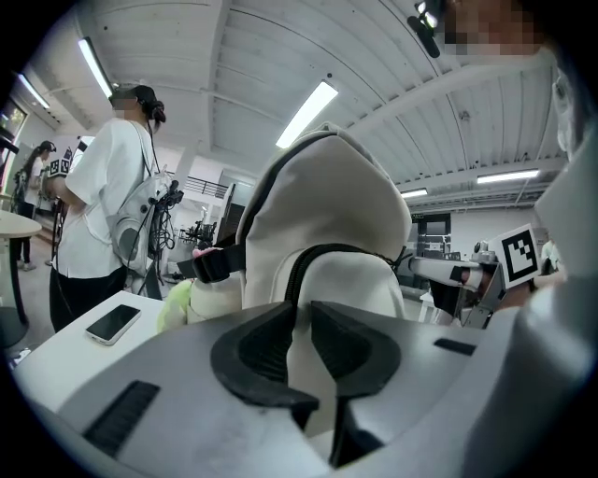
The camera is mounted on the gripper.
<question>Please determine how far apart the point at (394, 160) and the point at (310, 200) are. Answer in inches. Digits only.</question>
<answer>121.0</answer>
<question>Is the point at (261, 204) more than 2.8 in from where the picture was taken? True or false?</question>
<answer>True</answer>
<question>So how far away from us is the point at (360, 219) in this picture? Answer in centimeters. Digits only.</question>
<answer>17.1</answer>
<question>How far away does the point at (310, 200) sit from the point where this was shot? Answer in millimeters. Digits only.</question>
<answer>145</answer>
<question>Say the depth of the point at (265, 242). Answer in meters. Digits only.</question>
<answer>0.136</answer>
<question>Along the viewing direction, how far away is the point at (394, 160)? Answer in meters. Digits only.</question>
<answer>2.216</answer>
